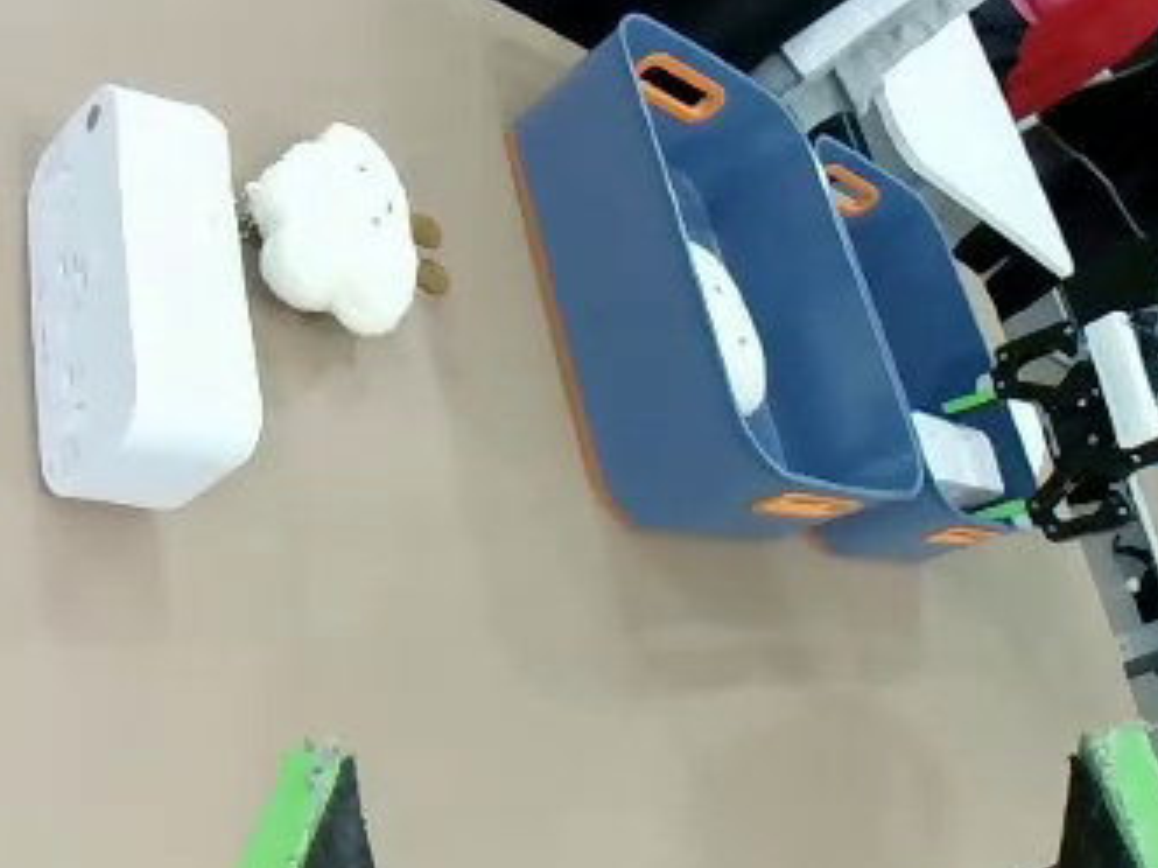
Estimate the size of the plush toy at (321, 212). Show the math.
True span ≈ 8.5 cm
Endpoints: (280, 155), (399, 320)
Apparent span = sqrt((399 - 280)^2 + (320 - 155)^2) = 203 px
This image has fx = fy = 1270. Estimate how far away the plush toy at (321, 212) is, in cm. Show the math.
Distance = focal length * true span / apparent span = 1270 * 8.5 / 203 = 53.2 cm
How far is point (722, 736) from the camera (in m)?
0.638
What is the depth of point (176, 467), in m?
0.371
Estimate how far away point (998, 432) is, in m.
0.914
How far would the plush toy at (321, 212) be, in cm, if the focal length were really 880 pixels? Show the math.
Distance = focal length * true span / apparent span = 880 * 8.5 / 203 = 36.8 cm
